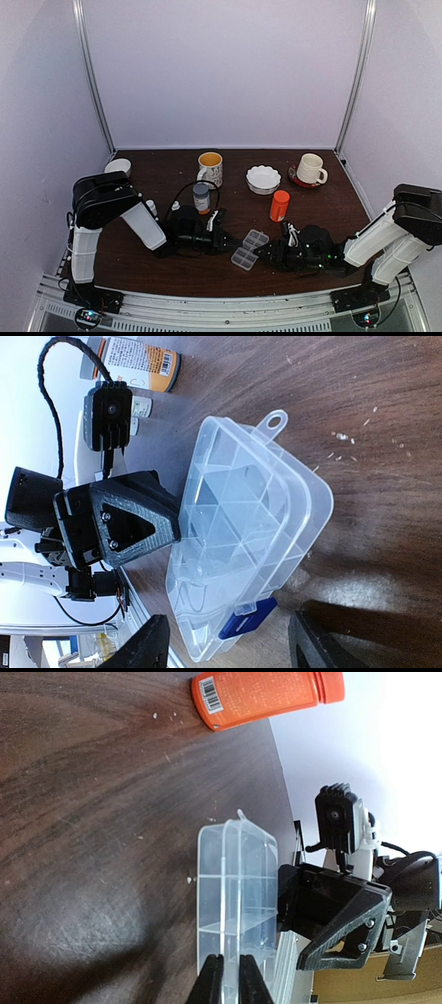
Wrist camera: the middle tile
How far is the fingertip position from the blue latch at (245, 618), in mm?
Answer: 8 millimeters
